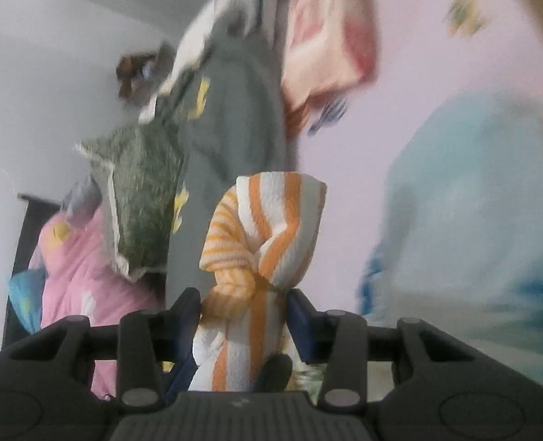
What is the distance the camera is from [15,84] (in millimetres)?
1902

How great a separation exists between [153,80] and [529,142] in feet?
8.384

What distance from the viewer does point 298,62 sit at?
0.383m

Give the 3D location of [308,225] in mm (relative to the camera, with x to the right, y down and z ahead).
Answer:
(14, 2, 133)

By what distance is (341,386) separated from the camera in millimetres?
63

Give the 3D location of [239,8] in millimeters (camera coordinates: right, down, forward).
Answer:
(-49, -368, 511)

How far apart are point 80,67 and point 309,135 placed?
268.3cm

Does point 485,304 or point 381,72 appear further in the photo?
point 381,72

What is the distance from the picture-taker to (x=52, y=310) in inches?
24.47

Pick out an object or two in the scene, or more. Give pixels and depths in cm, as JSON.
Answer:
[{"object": "light blue plastic bag", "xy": [479, 212], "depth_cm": 13.3}, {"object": "green patterned pillow", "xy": [139, 194], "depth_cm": 57.0}, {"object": "towel", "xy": [263, 240], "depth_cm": 13.4}, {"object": "pink bed sheet", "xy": [410, 52], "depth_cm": 31.5}]

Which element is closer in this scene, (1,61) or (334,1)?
(334,1)

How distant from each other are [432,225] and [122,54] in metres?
2.885

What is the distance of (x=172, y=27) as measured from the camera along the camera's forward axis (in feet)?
7.352

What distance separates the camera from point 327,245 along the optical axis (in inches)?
13.87

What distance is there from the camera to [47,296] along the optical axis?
2.145 ft

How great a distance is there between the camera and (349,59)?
33.7cm

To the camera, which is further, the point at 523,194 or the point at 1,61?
the point at 1,61

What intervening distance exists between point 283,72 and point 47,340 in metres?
0.408
